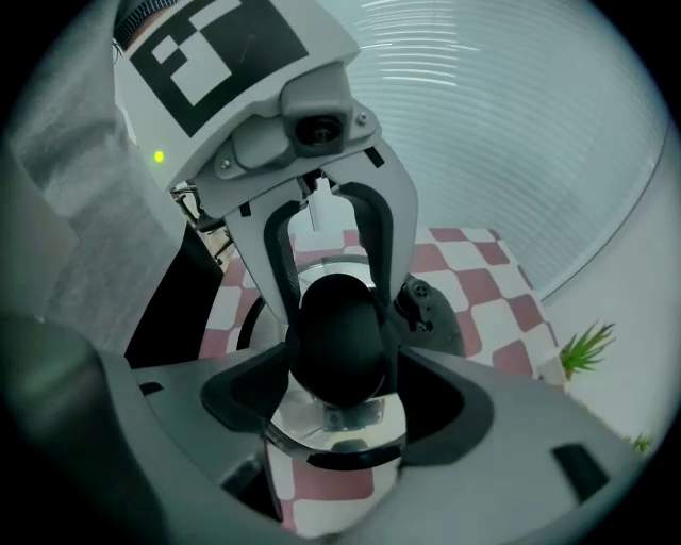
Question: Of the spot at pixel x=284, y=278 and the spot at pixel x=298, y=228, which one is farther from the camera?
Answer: the spot at pixel x=298, y=228

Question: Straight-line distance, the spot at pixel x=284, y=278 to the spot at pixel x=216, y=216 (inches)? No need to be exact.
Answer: approx. 3 inches

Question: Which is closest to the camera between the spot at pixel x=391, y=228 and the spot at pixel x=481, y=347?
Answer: the spot at pixel x=391, y=228

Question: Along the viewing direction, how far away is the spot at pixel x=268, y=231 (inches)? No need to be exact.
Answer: approx. 4 inches

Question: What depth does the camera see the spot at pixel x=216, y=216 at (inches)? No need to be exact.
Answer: approx. 4 inches

